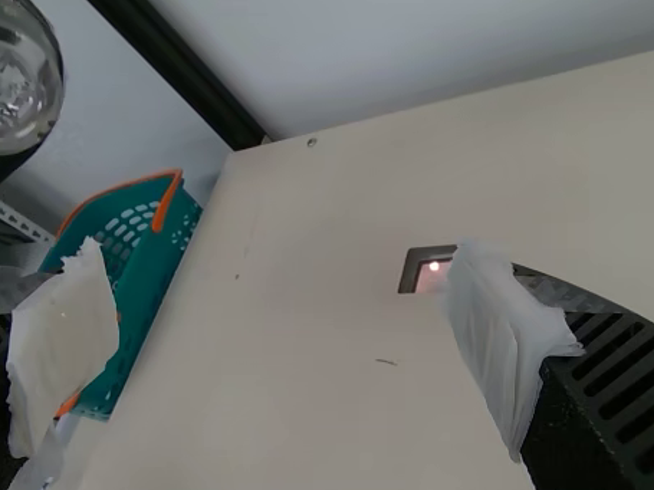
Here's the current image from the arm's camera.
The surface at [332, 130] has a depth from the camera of 75 cm.
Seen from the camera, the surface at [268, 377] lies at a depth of 57 cm.
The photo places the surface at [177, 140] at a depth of 97 cm.
